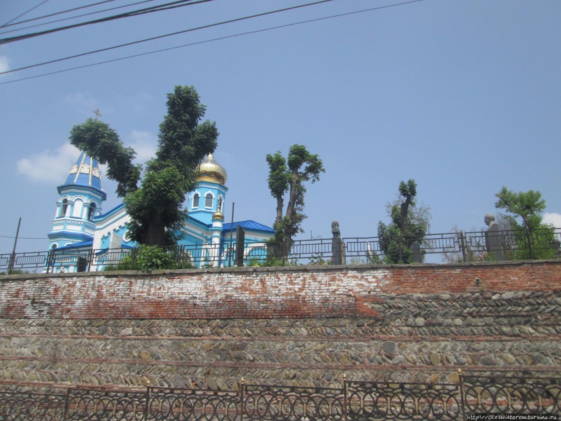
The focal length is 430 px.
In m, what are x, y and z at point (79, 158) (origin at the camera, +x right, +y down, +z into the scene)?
(-15.44, -3.97, 33.00)

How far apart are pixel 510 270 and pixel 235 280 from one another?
606 cm

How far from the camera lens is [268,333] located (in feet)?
31.3

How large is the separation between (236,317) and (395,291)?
3.64 metres

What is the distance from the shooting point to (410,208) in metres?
20.3

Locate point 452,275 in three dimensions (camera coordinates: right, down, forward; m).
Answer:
(3.73, 1.40, 9.27)

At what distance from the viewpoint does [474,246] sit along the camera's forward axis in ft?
33.7

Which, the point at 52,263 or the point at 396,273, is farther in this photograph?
the point at 52,263

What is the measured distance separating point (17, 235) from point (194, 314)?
968 cm

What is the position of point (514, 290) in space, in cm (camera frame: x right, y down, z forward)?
(487, 167, 892)

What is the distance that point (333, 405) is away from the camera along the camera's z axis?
7.55 m

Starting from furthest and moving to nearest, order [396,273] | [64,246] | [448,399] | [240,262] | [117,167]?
[64,246] → [117,167] → [240,262] → [396,273] → [448,399]

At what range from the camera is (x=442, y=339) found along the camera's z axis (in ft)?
28.6

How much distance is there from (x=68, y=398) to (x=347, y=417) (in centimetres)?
499

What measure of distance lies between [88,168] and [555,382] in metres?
32.6

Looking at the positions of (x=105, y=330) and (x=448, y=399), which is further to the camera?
(x=105, y=330)

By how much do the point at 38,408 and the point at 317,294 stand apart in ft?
19.5

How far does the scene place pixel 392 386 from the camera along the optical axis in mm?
8383

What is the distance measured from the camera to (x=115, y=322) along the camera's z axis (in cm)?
1051

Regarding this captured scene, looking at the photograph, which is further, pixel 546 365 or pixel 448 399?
pixel 546 365

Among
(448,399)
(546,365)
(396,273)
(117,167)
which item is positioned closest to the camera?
(448,399)

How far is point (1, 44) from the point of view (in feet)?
22.6

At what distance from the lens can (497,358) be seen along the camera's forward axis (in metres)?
8.32
